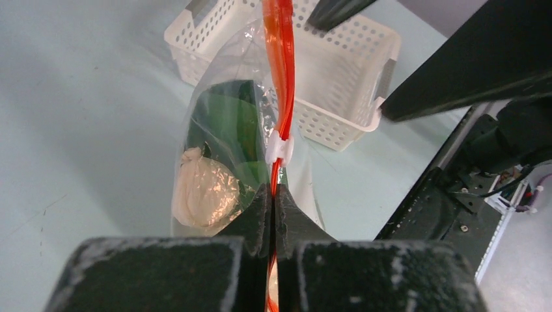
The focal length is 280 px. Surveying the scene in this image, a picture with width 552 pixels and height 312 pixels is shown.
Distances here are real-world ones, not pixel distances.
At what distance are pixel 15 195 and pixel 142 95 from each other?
19.0 centimetres

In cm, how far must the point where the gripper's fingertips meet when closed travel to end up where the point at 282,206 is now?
4.1

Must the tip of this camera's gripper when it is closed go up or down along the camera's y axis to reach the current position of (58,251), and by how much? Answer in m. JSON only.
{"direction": "down", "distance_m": 0.085}

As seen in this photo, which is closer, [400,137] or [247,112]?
[247,112]

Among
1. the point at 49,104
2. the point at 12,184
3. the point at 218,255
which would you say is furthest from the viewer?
the point at 49,104

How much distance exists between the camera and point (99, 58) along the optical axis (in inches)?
16.43

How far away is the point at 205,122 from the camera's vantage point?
181 millimetres

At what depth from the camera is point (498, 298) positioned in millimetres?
373

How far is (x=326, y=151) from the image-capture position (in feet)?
1.39

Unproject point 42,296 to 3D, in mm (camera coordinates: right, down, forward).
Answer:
(-242, 145, 286)

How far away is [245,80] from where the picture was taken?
0.17 meters

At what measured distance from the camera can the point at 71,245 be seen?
0.31m

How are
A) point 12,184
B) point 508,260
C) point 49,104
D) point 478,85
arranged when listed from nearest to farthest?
1. point 478,85
2. point 12,184
3. point 49,104
4. point 508,260

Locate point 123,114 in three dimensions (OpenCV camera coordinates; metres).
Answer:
(-0.214, -0.058, 0.386)

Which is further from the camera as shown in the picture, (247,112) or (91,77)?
(91,77)

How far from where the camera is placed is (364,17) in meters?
0.44

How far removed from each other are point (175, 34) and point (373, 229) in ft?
1.22

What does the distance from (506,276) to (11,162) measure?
0.66 metres

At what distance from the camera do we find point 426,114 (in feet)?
0.42

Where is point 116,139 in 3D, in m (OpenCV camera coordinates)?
(-0.214, -0.023, 0.370)

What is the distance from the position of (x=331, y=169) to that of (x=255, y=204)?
12.31 inches

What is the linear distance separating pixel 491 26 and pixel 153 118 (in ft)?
1.25

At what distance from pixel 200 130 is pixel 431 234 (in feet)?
1.19

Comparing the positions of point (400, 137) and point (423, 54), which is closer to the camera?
point (400, 137)

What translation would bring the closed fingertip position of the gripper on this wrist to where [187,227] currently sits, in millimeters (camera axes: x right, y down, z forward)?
(-54, 25, 22)

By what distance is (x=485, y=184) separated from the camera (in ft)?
1.43

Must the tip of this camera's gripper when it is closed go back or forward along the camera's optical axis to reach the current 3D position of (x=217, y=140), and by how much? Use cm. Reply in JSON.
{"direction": "forward", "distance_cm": 2.4}
